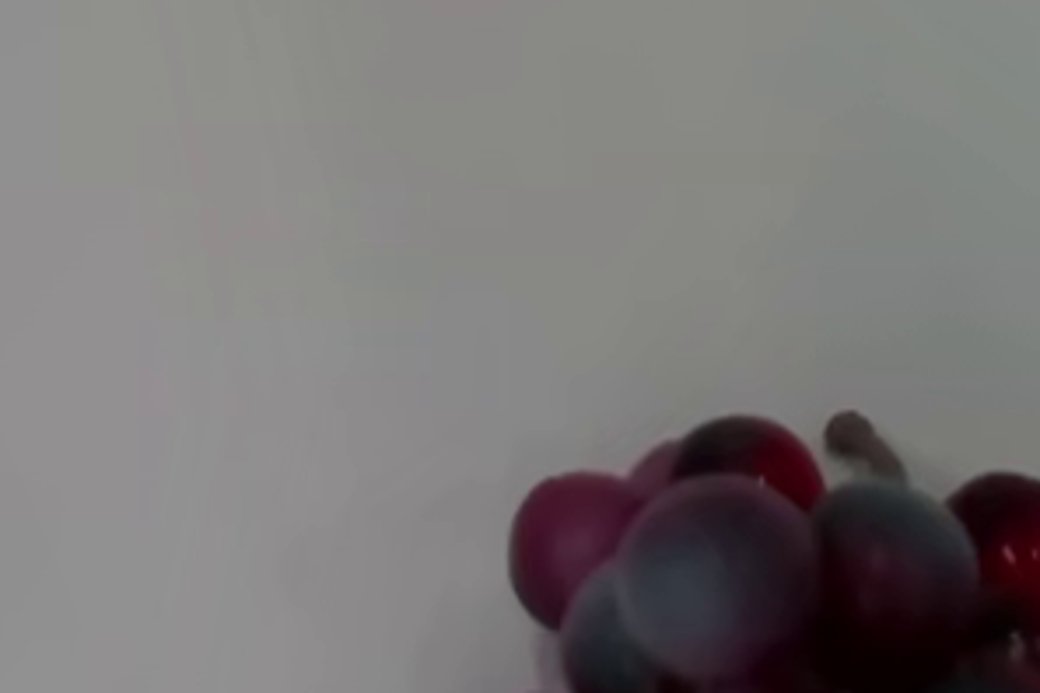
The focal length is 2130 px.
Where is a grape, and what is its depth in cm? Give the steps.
Position in the image: (719, 558)
Edge pixels: (622, 591), (816, 563)
Span in the image = √((816 - 622)² + (591 - 563)²) = 196 px
Physical span ≈ 1.7 cm
Depth = focal length × physical span / span in the image = 2130 × 1.7 / 196 = 18.5 cm
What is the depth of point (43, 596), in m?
0.264
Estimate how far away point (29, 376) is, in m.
0.283
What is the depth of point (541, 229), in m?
0.283
